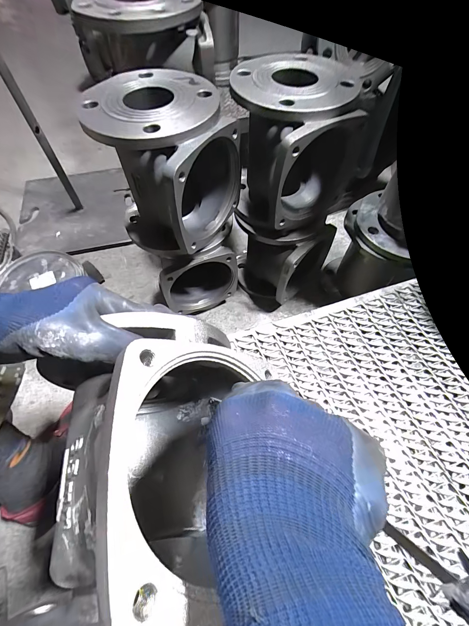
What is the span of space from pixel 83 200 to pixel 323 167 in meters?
0.691

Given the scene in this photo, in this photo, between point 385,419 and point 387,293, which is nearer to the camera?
point 385,419

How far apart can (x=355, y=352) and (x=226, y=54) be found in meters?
0.983

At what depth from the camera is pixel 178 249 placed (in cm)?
47.5

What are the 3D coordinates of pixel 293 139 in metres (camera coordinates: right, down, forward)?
(0.072, -0.211, 0.344)

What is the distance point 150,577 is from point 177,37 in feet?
1.913

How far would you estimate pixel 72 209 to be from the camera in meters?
0.806

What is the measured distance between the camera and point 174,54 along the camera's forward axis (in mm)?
414

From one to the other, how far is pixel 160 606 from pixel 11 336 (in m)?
0.177

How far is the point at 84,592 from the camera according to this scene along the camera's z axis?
17.09 inches

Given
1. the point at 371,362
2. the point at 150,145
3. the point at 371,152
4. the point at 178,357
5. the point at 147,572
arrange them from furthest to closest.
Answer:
the point at 371,152 → the point at 371,362 → the point at 150,145 → the point at 178,357 → the point at 147,572

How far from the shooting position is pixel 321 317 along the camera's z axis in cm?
42.3

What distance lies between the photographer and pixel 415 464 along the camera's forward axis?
1.076 feet

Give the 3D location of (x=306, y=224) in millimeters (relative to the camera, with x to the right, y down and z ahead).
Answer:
(131, -159, 508)

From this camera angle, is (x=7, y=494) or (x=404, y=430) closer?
(x=404, y=430)

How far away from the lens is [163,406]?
32.1cm

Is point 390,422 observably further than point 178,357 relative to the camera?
Yes

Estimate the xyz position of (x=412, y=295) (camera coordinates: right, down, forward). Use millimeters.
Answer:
(275, -27, 436)

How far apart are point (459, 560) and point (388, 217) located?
0.447 meters

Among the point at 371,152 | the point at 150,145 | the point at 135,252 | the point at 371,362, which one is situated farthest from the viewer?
the point at 135,252

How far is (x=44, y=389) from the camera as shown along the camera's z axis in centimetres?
57.1

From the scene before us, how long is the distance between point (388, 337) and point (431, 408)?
104 millimetres

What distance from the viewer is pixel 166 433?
30.9 cm
